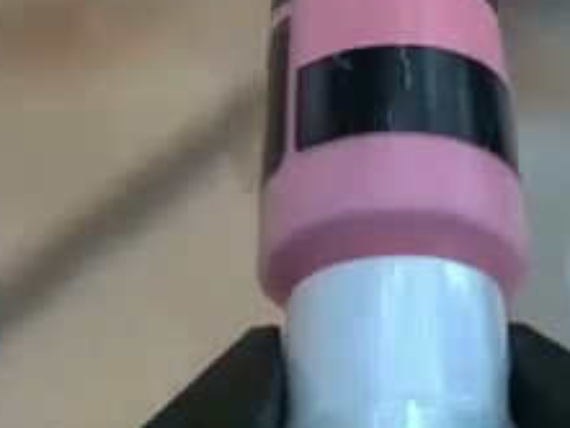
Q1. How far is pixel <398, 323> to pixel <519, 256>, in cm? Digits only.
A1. 2.0

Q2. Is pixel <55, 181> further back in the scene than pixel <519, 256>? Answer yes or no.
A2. Yes.

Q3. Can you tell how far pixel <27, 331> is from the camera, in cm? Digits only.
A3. 22.5

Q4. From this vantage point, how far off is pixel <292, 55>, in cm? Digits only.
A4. 10.9

